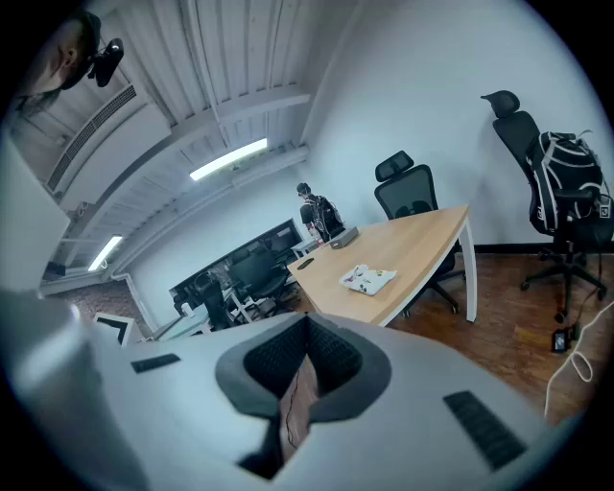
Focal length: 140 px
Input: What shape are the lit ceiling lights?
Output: Long, thin rectangles
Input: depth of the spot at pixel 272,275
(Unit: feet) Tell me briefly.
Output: The camera is separated from the spot at pixel 272,275 by 7.8 ft.
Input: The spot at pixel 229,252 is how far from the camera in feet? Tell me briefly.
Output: Looking through the camera, the spot at pixel 229,252 is about 10.3 ft away.
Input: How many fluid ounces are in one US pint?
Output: There are 16 US fluid ounces in one US pint.
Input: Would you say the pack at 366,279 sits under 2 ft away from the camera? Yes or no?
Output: yes
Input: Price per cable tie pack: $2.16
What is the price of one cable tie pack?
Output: $2.16
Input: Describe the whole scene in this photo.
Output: A wide, round fisheye view shows an office with pale walls, a white ribbed ceiling and a dark wooden floor. A light wood table stands near the middle, with black office chairs around the room and a backpack on the right. A person in dark clothes stands beyond the table, and part of another person's head shows at the upper left.
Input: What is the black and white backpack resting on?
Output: An office chair
